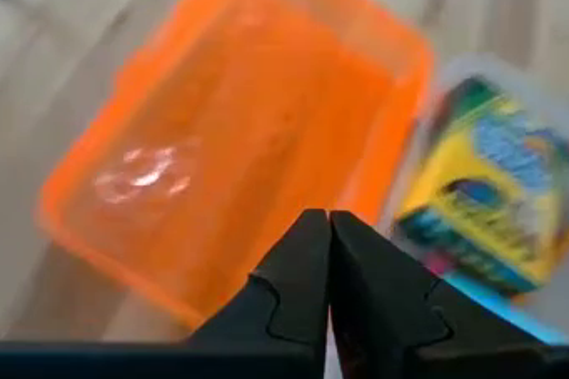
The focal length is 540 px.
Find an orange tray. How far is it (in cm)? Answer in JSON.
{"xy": [247, 131], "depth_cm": 30.8}
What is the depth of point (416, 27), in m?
0.38
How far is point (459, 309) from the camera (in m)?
0.07
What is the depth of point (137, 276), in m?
0.26
